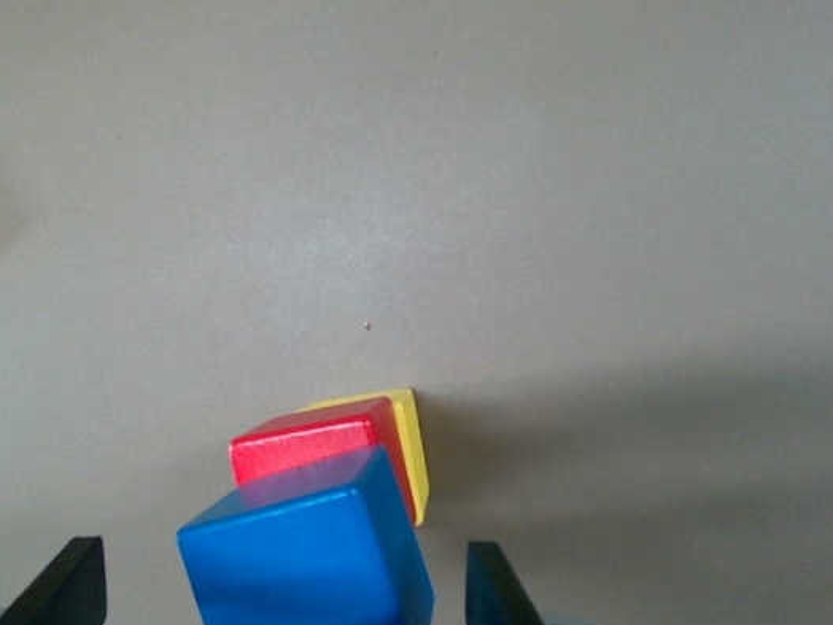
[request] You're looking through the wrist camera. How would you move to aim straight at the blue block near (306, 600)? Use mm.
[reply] right by 4 millimeters, down by 1 millimeter
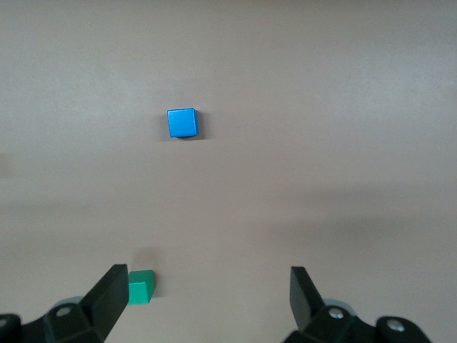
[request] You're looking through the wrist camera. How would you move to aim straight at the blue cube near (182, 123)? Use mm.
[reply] left by 74 millimeters, up by 108 millimeters
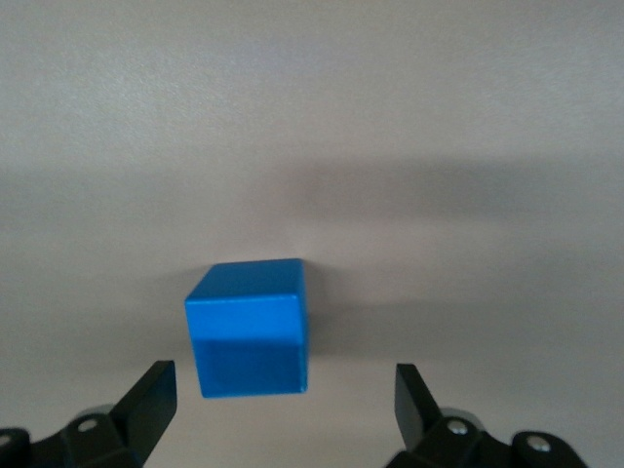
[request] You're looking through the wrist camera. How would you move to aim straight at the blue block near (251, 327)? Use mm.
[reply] left by 16 millimeters, up by 20 millimeters
